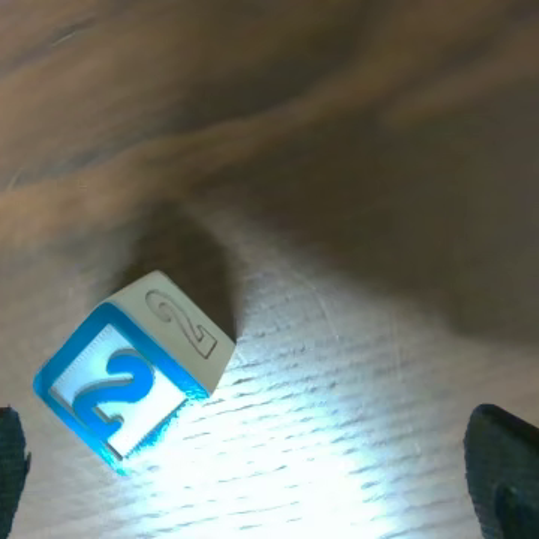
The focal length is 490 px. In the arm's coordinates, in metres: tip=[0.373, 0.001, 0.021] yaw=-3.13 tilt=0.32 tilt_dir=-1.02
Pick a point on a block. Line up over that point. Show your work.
Block: pixel (141, 361)
Spot straight below the gripper: (259, 382)
Gap right in the picture ≈ -0.020 m
Gap up in the picture ≈ 0.016 m
Picture right, in the arm's axes = (cos(yaw), sin(yaw)) = (cos(-3.13), sin(-3.13)) = (-1.000, -0.012)
Picture up, in the arm's axes = (-sin(yaw), cos(yaw)) = (0.012, -1.000)
Move = gap right × picture right + gap up × picture up = -0.020 × (-1.000, -0.012) + 0.016 × (0.012, -1.000) = (0.020, -0.016) m
New position = tip + move = (0.373, 0.001) + (0.020, -0.016) = (0.393, -0.015) m
Length of the move = √(0.020² + (-0.016)²) = 0.026 m
Lined up before moving (within 0.02 m)? 0.026 ≥ 0.02, so no
